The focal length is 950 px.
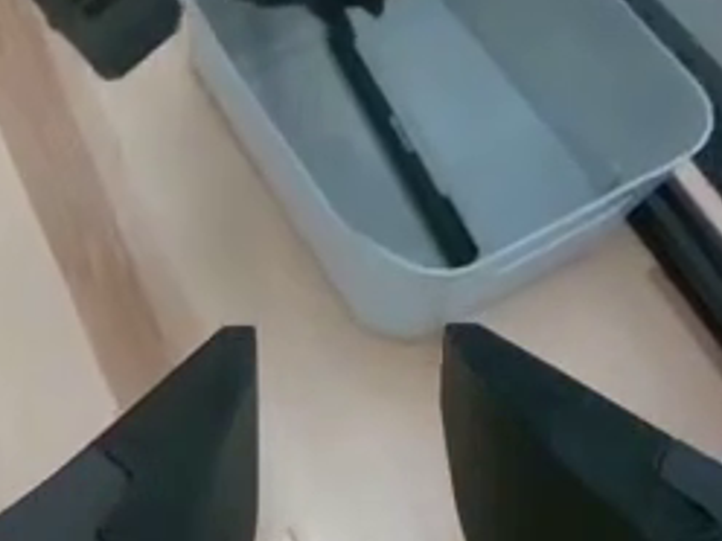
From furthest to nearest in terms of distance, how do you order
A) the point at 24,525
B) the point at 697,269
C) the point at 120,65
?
the point at 697,269 → the point at 120,65 → the point at 24,525

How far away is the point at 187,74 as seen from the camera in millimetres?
419

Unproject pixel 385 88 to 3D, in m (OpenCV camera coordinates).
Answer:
(0.010, -0.083, 0.428)

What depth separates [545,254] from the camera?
359 mm

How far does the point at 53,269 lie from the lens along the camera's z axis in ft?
1.213

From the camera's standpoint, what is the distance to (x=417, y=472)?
35.8 cm

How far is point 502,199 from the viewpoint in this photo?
410 mm

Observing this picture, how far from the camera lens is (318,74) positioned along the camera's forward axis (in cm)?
42.6

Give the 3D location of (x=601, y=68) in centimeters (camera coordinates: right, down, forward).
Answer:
(9.5, -8.2, 38.4)

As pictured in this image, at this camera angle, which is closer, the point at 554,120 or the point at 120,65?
the point at 120,65

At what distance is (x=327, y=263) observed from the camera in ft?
1.211

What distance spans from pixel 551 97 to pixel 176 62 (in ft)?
0.552

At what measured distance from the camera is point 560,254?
1.230 feet

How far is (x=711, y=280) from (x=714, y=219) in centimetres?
3.0

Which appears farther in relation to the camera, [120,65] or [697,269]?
[697,269]

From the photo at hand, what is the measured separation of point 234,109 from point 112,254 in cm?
7.9

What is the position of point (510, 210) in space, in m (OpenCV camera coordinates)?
(0.062, -0.026, 0.408)

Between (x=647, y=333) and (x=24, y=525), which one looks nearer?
(x=24, y=525)

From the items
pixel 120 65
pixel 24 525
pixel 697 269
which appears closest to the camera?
pixel 24 525

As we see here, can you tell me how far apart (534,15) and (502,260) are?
0.440 feet

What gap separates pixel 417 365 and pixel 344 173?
0.292ft

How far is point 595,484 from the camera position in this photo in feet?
0.233

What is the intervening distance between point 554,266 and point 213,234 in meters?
0.141
